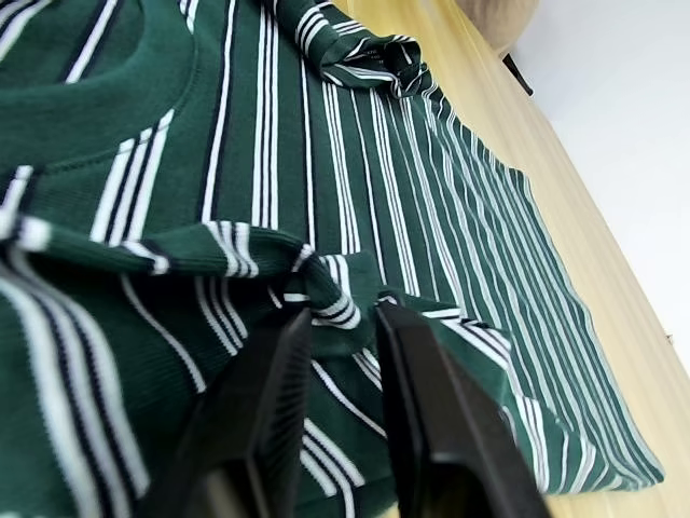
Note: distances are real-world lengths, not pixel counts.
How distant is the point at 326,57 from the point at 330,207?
11.0 centimetres

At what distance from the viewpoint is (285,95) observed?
0.181 meters

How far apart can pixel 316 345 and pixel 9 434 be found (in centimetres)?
7.8

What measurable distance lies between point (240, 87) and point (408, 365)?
0.516ft

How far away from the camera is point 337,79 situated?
0.224 m

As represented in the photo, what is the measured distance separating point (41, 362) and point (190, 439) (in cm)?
4.8

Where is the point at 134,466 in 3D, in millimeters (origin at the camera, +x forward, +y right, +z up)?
(79, -51, -45)

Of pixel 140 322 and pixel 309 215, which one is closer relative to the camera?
pixel 140 322

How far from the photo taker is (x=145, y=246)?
0.089 m

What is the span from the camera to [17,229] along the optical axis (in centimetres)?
7.5

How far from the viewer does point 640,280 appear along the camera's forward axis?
62.3 cm

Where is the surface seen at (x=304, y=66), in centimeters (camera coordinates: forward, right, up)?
(20.8, -2.7, 13.5)

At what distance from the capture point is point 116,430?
3.13 inches

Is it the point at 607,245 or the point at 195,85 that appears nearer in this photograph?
the point at 195,85

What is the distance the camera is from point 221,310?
3.87 inches

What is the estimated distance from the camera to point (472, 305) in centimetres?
20.9

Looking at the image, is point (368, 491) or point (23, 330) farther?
point (368, 491)

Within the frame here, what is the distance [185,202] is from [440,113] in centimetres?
29.8

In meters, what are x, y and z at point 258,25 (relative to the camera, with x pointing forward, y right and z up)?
(0.195, -0.052, 0.151)

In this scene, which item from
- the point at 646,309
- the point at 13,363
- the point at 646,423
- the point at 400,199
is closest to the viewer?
the point at 13,363

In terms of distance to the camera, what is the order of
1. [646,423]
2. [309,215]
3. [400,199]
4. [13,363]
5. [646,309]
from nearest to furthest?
[13,363] < [309,215] < [400,199] < [646,423] < [646,309]

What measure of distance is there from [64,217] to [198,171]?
0.046 metres

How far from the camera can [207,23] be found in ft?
0.538
